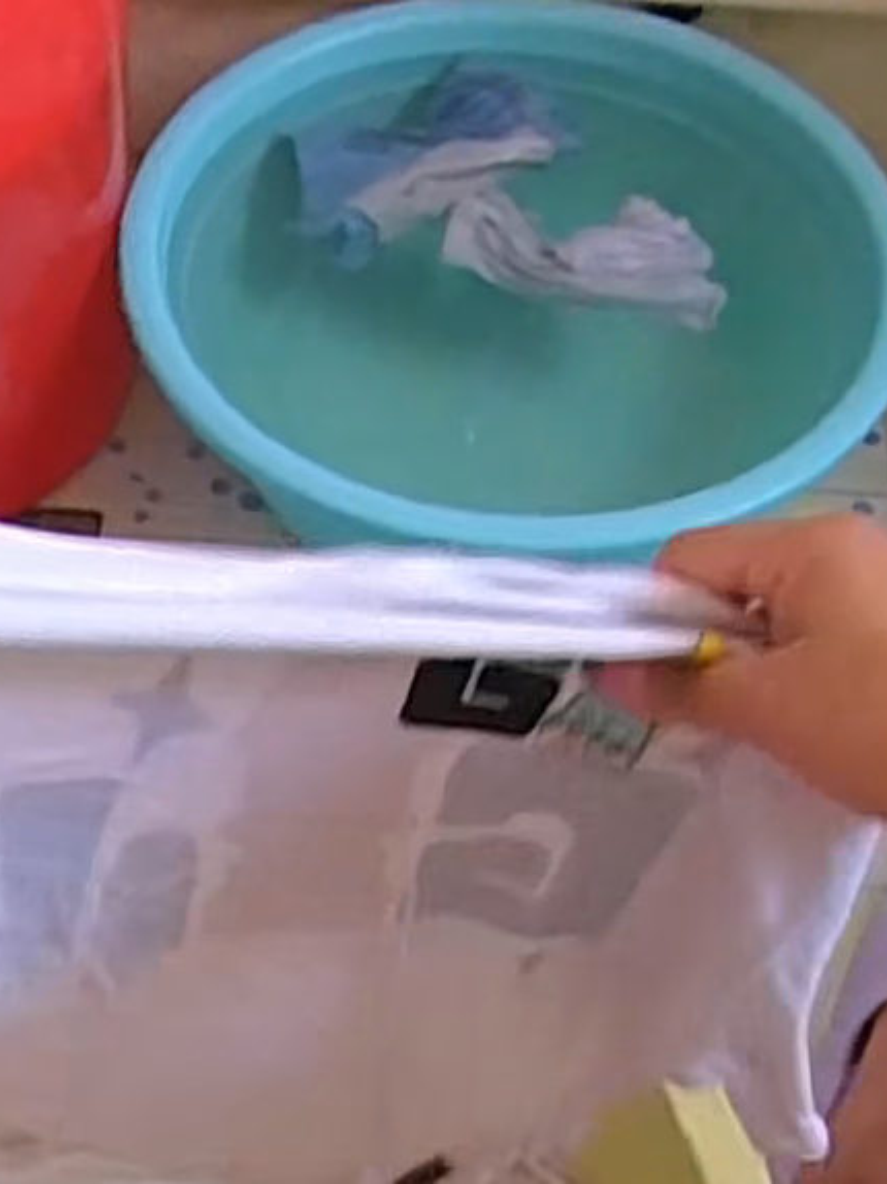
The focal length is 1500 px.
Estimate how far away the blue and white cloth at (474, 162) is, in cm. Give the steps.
Edge pixels: (295, 175), (712, 249)
Physical size ~ 27.6 cm
Size in pixels = sqrt((712 - 295)**2 + (249 - 175)**2) = 424 px
Depth = focal length * physical size / size in pixels = 1500 * 27.6 / 424 = 97.6 cm
